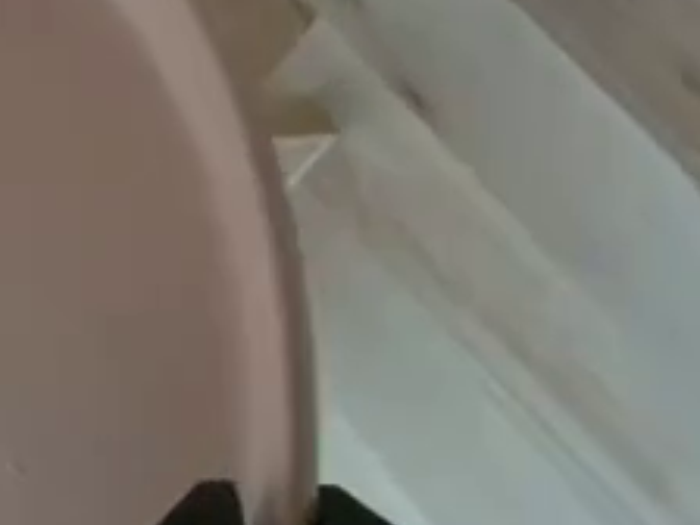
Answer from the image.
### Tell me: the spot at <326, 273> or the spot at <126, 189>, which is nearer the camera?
the spot at <126, 189>

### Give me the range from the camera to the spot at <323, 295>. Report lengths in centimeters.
35.6 cm

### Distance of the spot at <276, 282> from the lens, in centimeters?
9.7 cm

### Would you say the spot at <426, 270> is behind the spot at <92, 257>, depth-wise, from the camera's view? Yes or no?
yes

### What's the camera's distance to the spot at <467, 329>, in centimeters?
33.8 cm

